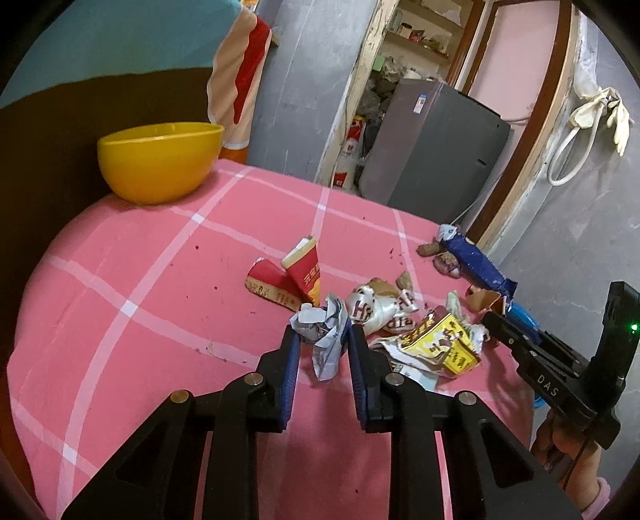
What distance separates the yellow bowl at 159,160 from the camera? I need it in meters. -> Approximately 0.147 meters.
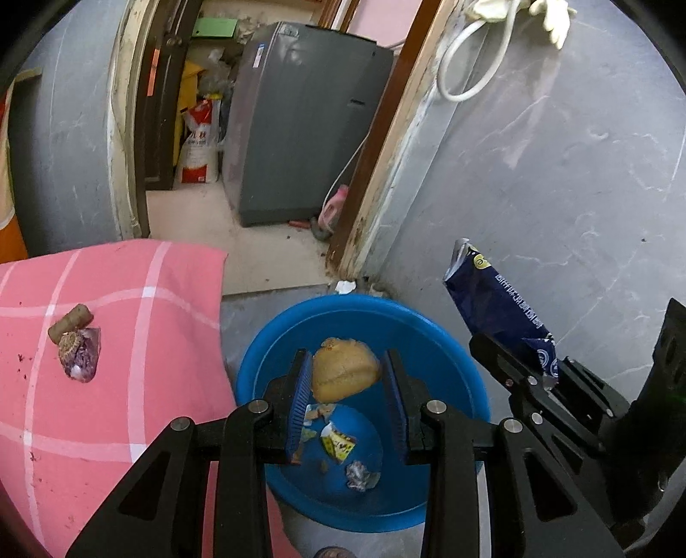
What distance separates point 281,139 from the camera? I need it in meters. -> Approximately 0.826 meters.
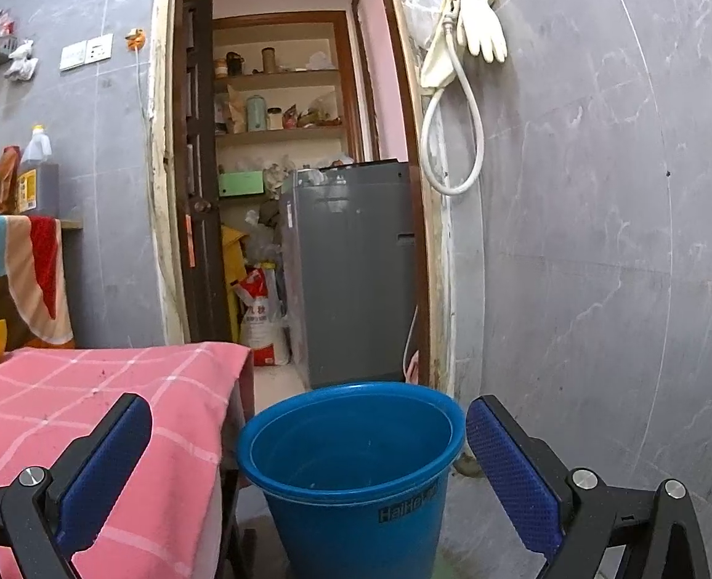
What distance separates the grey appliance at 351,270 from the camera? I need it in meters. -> Approximately 1.320 meters.
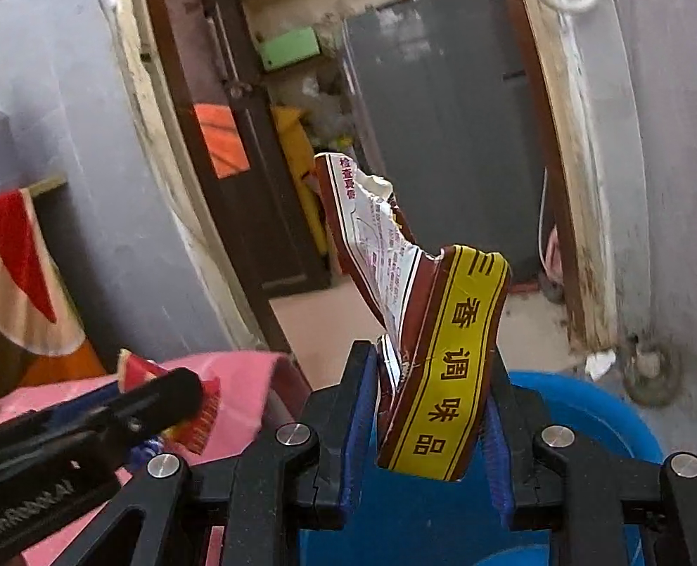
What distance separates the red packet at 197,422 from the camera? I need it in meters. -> Approximately 0.161 meters.
